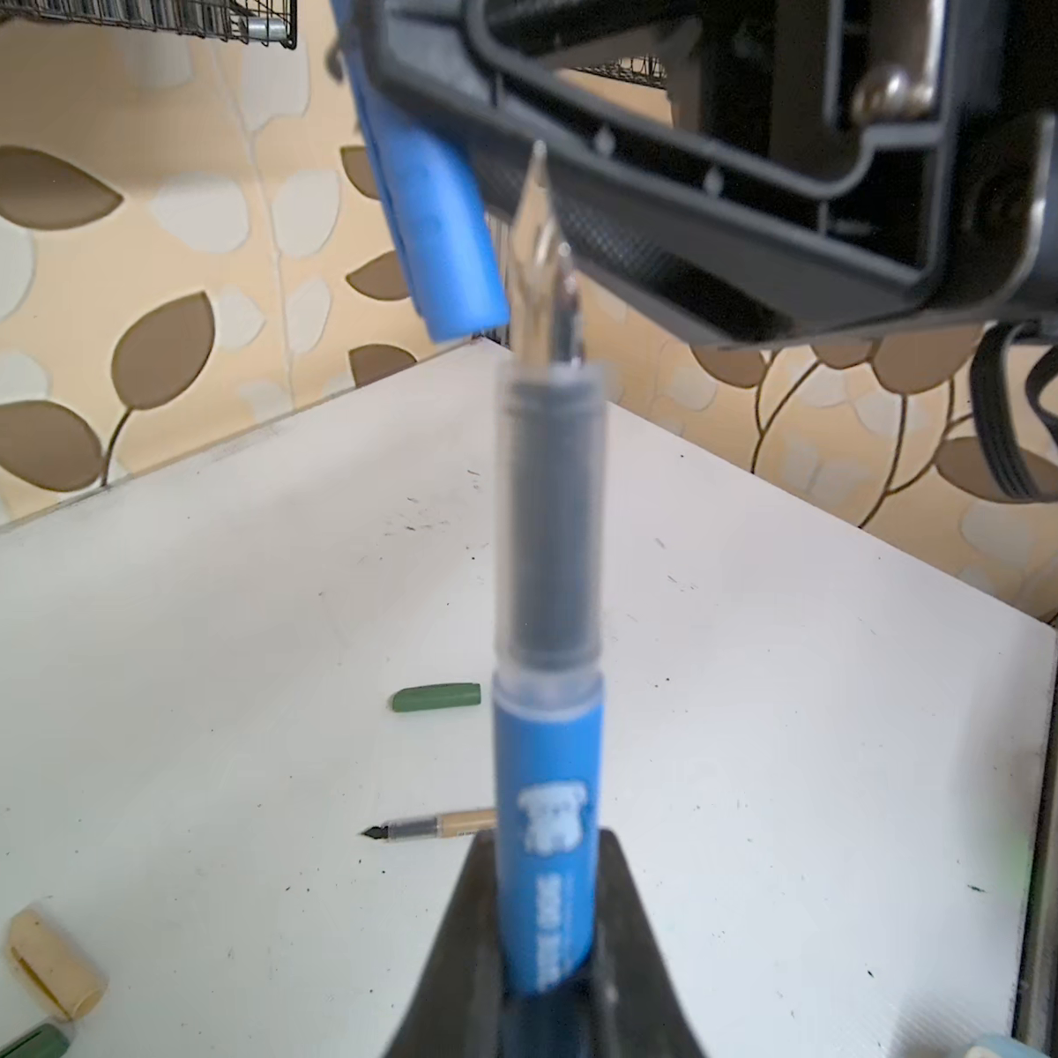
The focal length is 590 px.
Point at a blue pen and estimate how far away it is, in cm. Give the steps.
Position in the image: (427, 185)
Edges: (381, 199), (472, 173)
Size in pixels = √((472 − 381)² + (199 − 173)²) = 95 px
Real size ≈ 1.4 cm
Depth = focal length × real size ÷ size in pixels = 590 × 1.4 ÷ 95 = 8.7 cm
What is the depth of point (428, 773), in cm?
36.5
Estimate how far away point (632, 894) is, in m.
0.077
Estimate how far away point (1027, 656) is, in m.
0.490
